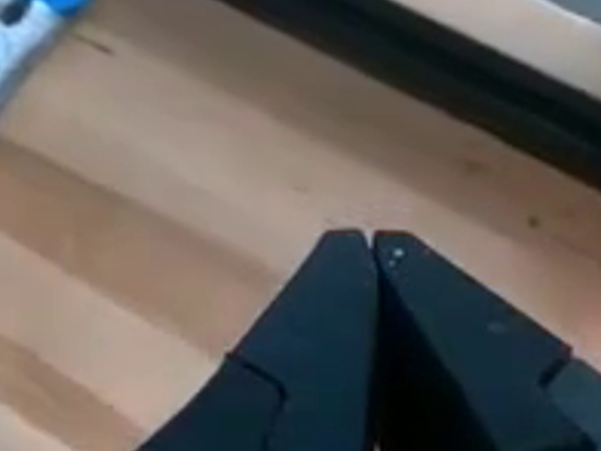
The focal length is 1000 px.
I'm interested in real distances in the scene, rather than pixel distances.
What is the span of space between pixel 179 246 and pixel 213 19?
0.071m

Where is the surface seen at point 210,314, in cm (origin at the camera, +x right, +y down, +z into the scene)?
(-2.7, 2.6, 30.1)

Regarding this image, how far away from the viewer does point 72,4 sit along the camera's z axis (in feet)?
1.003

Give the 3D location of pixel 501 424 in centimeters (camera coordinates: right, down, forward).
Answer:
(1.3, 1.3, 6.7)

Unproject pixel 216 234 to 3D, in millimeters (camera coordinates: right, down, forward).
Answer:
(-25, 2, 302)

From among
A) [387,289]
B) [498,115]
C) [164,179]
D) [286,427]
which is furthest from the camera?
[164,179]

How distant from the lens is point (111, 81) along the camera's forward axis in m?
0.311

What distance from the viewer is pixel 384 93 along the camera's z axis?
0.978ft

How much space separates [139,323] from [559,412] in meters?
0.245

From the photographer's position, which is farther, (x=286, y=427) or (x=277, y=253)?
(x=277, y=253)

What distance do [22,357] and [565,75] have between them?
0.595 feet

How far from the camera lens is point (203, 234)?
0.303 metres

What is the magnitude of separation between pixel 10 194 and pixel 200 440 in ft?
0.867

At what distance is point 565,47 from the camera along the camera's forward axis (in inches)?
11.00

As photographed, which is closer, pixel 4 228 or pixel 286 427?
pixel 286 427

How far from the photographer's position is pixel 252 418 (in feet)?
0.218

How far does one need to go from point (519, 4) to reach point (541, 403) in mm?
234

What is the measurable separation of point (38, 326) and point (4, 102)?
0.071 metres

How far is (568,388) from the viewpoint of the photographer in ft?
0.236

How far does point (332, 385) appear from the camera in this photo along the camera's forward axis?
7.2 centimetres

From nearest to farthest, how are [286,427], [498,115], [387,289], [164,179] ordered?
1. [286,427]
2. [387,289]
3. [498,115]
4. [164,179]

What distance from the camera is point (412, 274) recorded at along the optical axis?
3.67 inches

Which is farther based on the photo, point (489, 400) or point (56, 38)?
point (56, 38)
